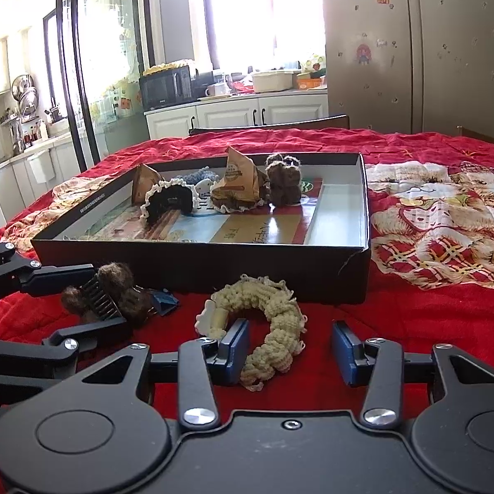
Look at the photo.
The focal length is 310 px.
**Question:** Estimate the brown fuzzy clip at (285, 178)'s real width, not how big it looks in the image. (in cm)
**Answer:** Around 3.1 centimetres across.

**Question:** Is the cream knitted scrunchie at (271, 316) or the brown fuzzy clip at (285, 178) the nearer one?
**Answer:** The cream knitted scrunchie is in front.

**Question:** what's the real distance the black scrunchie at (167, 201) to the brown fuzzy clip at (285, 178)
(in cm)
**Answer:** Around 12.3 centimetres.

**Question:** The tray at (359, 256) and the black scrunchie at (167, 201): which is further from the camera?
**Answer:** It would be the black scrunchie.

